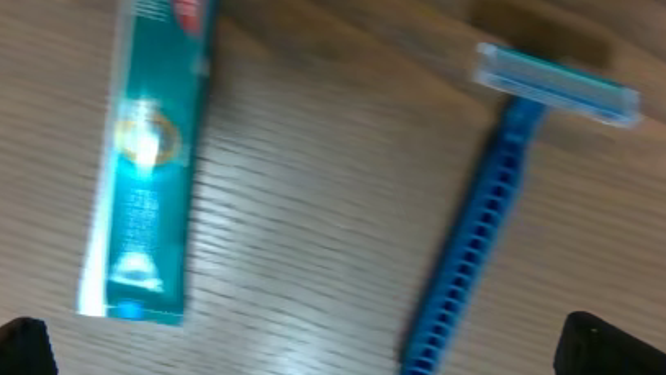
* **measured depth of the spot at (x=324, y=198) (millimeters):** 166
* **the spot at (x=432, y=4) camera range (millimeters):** 148
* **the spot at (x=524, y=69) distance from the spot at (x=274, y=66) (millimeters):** 68
